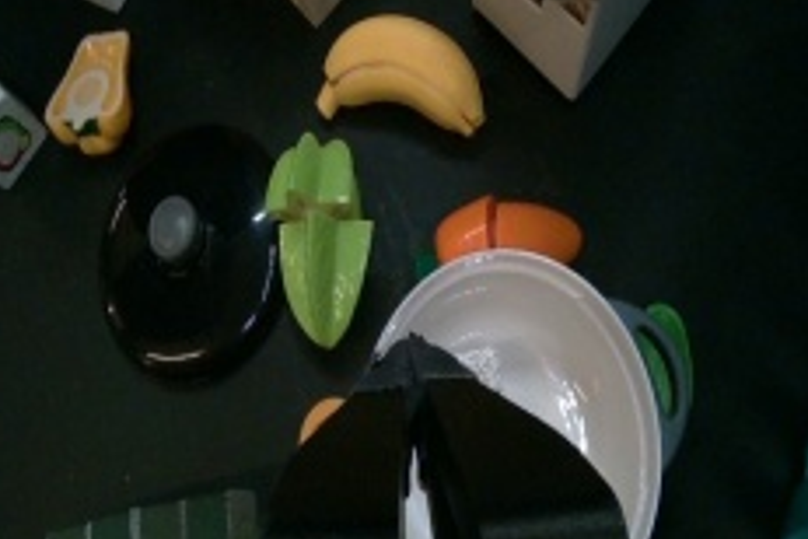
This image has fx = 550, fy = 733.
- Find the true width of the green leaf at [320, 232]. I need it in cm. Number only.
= 4.5
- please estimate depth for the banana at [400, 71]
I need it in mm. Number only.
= 296
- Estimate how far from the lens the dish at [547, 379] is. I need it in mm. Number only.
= 248
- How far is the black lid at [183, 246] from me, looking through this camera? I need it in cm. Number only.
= 28.1
